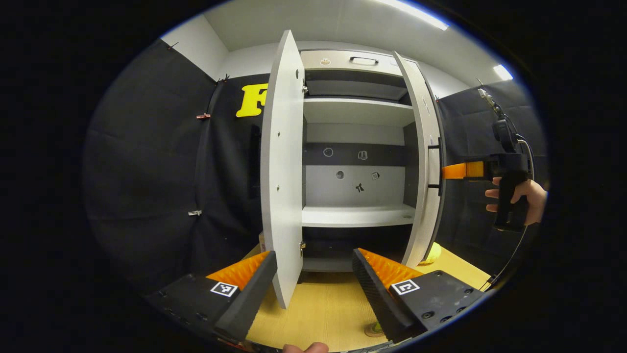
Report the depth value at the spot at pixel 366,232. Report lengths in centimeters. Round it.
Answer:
approx. 70 cm
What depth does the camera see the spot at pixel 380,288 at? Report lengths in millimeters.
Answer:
approx. 71 mm
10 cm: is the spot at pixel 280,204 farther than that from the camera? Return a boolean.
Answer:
true
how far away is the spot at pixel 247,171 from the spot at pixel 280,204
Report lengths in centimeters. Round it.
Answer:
approx. 77 cm
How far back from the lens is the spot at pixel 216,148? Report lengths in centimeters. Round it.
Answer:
approx. 89 cm
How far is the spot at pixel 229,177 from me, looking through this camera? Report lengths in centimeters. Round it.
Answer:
approx. 92 cm
